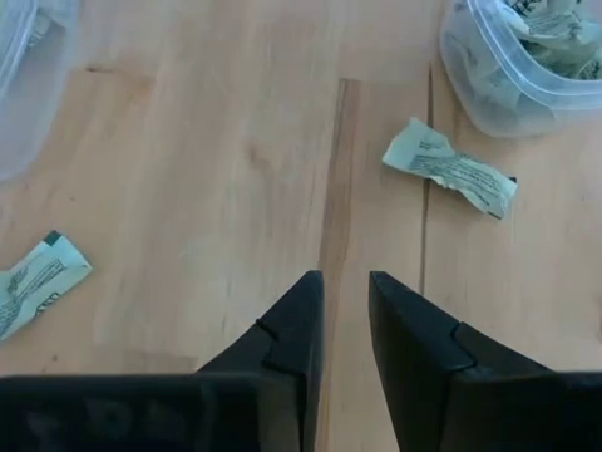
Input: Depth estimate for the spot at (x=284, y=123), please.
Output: About 19.0 centimeters from the camera.
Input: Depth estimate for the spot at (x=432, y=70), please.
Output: About 19.8 centimeters from the camera.
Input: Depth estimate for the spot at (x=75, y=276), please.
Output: About 16.7 centimeters from the camera.
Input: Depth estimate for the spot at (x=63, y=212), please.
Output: About 17.9 centimeters from the camera.
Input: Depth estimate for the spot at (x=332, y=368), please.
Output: About 16.3 centimeters from the camera.
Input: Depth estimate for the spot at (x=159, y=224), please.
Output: About 17.7 centimeters from the camera.
